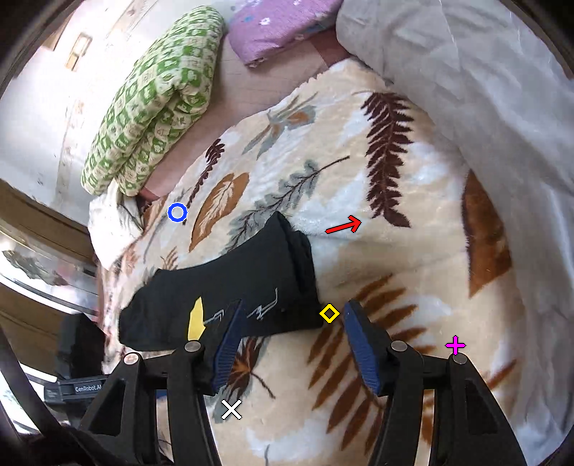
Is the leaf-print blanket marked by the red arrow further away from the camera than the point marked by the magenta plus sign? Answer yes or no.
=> yes
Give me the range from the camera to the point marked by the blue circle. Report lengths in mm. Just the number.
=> 472
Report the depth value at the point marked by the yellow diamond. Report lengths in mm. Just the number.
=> 180
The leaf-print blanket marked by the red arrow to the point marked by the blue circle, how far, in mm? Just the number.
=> 438
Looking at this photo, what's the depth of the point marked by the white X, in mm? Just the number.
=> 193
